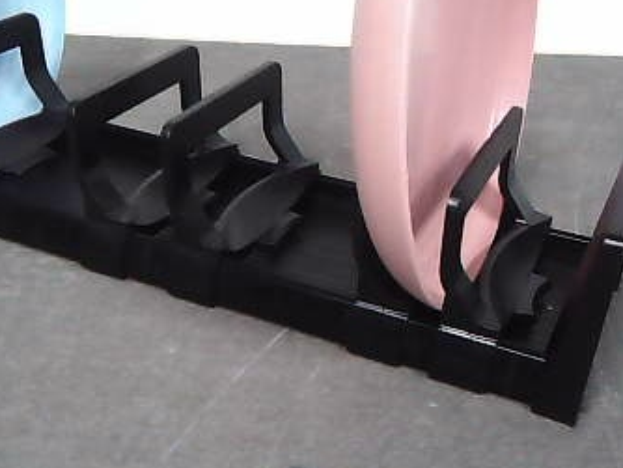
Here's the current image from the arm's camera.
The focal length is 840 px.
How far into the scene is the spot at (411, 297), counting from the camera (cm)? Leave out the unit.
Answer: 34.3
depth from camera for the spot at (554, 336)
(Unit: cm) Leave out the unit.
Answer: 32.0
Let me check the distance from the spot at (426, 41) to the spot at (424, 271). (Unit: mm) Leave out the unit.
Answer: 101
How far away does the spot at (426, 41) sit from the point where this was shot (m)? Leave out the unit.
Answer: 0.358
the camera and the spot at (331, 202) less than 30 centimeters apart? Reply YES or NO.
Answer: NO
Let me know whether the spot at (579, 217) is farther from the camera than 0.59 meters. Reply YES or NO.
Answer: NO
